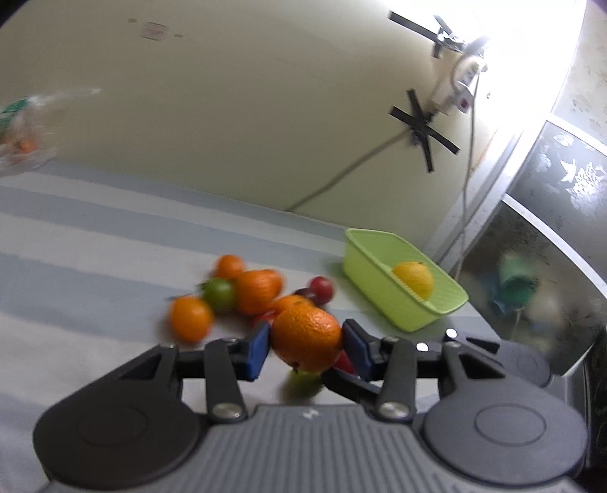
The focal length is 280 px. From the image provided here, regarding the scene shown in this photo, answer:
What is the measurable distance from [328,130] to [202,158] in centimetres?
20.9

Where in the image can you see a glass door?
[550, 228]

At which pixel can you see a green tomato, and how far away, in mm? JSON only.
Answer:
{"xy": [219, 293], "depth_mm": 211}

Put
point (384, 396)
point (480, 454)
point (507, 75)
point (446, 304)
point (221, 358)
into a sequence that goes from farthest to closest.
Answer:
1. point (507, 75)
2. point (446, 304)
3. point (221, 358)
4. point (384, 396)
5. point (480, 454)

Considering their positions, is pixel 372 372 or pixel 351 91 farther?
pixel 351 91

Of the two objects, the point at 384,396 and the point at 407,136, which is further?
the point at 407,136

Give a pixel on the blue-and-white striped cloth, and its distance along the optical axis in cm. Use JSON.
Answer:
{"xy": [95, 247], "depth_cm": 20.5}

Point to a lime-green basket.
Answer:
[436,300]

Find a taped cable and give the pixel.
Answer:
(421, 125)

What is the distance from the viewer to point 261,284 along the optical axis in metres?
0.221

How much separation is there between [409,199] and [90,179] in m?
0.611

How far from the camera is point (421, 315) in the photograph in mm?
294

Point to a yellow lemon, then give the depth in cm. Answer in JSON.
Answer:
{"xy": [414, 280], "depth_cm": 34.8}

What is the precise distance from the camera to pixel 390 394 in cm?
6.5

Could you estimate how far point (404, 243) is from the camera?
0.465 meters

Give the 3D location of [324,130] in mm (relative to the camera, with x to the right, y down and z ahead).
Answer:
(22, -217, 432)

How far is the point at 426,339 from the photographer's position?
1.102ft

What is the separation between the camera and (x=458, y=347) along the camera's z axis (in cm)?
9.3

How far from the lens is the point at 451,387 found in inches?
2.67

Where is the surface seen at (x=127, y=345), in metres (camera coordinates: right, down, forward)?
(-0.124, 0.057, 0.156)

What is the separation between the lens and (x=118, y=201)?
11.01 inches

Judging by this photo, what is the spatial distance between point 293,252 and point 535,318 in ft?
1.935

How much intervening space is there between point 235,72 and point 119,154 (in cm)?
20.6
